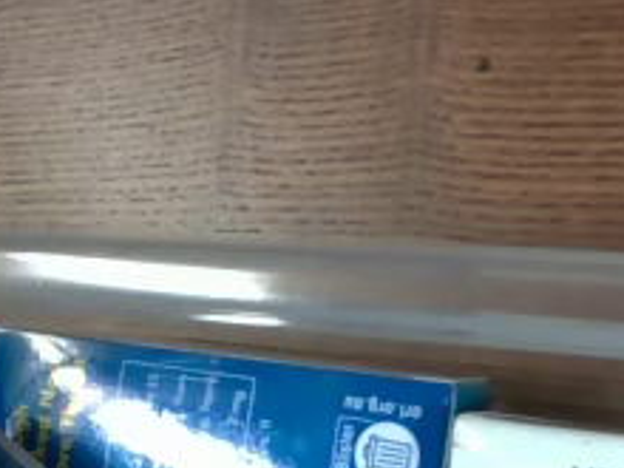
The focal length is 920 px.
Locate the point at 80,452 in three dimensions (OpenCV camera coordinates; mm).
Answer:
(-38, 36, 145)

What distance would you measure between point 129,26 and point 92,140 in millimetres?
25

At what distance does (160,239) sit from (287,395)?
0.206ft

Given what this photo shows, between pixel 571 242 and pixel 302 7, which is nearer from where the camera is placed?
pixel 571 242

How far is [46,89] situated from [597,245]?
0.390 feet

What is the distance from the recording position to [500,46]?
168 millimetres

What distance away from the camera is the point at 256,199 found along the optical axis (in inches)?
7.12

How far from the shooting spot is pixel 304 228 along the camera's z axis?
6.95 inches

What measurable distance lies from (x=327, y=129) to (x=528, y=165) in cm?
3.7

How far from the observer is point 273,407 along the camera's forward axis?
0.446ft

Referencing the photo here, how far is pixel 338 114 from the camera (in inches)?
6.98

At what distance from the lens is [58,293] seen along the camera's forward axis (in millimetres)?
194

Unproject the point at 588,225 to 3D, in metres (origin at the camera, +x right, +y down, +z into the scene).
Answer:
(0.044, -0.001, 0.159)

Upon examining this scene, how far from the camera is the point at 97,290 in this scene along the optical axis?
0.191 m

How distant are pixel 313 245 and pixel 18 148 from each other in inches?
2.94

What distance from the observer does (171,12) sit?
0.634 feet

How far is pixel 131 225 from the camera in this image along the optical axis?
0.623ft

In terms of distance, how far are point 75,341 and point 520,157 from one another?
0.081 m

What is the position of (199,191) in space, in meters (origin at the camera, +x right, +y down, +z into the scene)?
(-0.023, -0.008, 0.185)
